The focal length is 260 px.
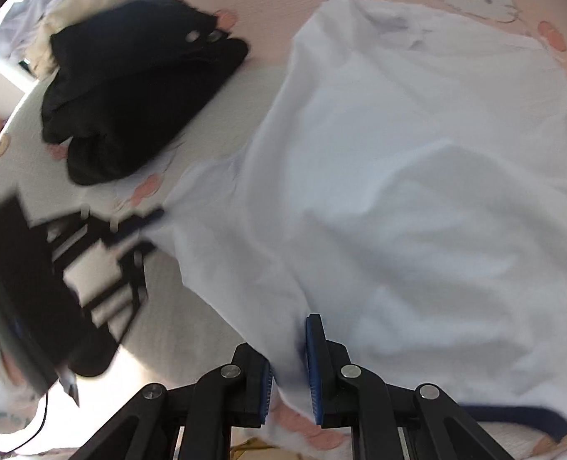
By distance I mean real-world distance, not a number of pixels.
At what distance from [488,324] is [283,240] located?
0.16 metres

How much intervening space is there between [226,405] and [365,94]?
0.857ft

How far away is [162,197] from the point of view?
1.008 feet

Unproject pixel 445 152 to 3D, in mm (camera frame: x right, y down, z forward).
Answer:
(123, -62, 160)

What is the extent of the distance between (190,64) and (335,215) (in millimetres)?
292

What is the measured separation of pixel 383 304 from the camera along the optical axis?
0.15 m

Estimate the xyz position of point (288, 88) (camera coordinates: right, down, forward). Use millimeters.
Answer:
(4, -148, 238)

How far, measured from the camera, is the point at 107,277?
29.1 centimetres

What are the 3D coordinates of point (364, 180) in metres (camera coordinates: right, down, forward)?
(0.058, -0.036, 0.174)

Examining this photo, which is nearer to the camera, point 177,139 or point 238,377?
point 238,377

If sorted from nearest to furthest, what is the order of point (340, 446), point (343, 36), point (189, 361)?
point (340, 446) < point (189, 361) < point (343, 36)

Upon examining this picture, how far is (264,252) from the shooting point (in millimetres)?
167

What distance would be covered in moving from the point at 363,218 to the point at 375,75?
7.34 inches

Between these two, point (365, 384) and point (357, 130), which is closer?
point (365, 384)

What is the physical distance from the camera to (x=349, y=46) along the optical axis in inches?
10.34

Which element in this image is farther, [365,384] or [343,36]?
[343,36]

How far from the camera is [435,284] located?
5.49 inches

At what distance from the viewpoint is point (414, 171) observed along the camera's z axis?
16.8 centimetres

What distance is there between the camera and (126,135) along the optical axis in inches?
10.86

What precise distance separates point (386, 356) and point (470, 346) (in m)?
0.06

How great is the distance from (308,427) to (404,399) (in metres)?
0.12

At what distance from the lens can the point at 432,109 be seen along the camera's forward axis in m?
0.19

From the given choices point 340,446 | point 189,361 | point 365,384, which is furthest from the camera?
point 189,361
